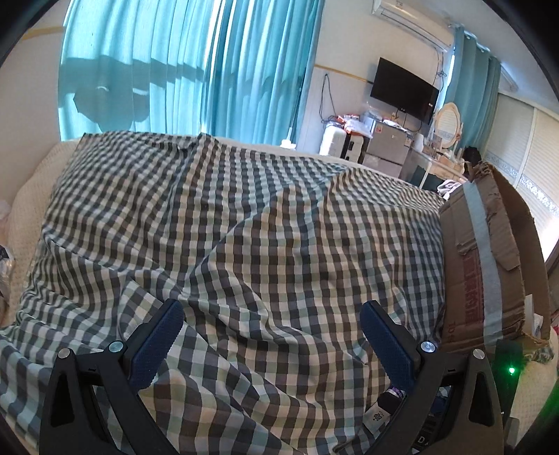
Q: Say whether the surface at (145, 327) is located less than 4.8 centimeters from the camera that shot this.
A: No
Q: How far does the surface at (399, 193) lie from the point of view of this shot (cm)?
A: Roughly 35.0 centimeters
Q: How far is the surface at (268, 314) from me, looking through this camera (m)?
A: Roughly 0.188 meters
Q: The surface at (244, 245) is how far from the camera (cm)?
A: Roughly 22.8 centimeters
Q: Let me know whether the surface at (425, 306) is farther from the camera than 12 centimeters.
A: Yes
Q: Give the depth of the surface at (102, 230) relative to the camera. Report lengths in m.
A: Roughly 0.201 meters
